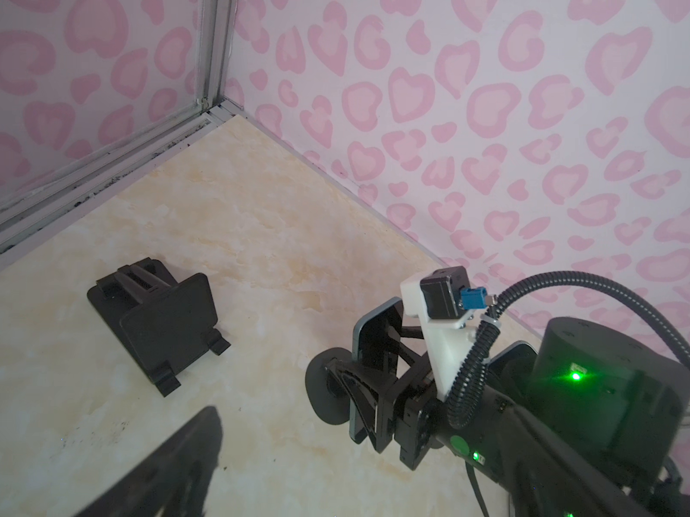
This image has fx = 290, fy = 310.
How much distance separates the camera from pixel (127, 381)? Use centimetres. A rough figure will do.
about 29 cm

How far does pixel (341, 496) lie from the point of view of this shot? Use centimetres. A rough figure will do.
about 31 cm

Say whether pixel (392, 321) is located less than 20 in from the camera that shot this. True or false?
true

